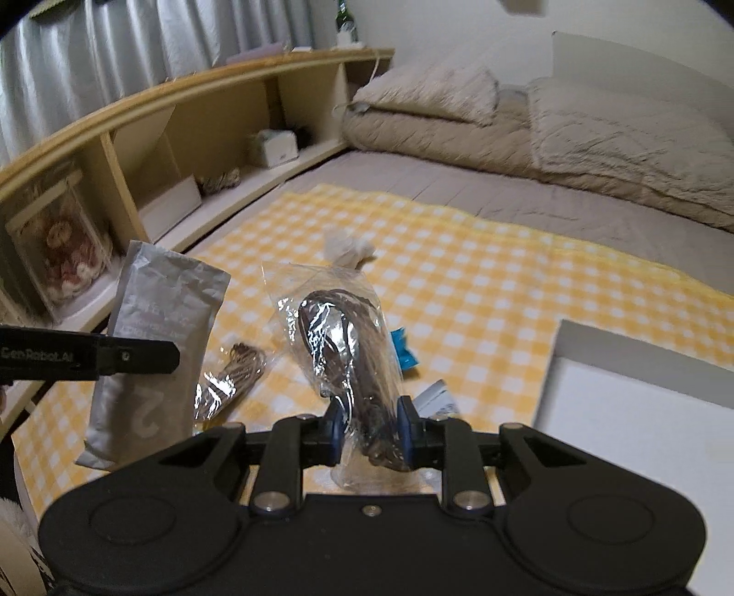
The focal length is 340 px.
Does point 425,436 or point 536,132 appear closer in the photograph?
point 425,436

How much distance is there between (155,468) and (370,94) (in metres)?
0.990

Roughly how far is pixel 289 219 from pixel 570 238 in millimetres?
507

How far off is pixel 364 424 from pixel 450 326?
0.284 metres

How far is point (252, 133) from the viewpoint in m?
0.880

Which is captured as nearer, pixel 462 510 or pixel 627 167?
pixel 462 510

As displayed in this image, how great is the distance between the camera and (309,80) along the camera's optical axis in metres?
0.837

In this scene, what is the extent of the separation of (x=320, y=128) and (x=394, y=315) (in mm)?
807

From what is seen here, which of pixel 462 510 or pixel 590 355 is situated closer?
pixel 462 510

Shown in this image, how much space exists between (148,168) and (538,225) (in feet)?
2.682

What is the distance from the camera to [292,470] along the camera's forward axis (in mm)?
66

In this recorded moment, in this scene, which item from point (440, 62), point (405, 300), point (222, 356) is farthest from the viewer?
point (440, 62)

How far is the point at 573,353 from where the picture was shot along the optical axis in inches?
12.47

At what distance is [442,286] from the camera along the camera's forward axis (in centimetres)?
44.8

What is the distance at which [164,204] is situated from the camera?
570 mm

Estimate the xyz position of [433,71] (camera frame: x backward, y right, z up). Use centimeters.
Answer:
(-75.6, 16.1, 68.5)

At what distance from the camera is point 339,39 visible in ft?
2.806

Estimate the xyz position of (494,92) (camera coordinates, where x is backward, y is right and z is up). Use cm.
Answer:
(-76.9, 33.8, 64.0)

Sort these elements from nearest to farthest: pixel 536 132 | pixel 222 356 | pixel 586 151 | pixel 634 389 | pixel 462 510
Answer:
pixel 462 510 → pixel 634 389 → pixel 222 356 → pixel 586 151 → pixel 536 132

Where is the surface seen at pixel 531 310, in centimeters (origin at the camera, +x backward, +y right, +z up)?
(-39.5, 19.5, 1.1)

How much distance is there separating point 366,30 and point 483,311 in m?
1.212

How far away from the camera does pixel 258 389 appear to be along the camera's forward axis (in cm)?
33.4

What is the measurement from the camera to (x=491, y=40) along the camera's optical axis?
79.9 cm
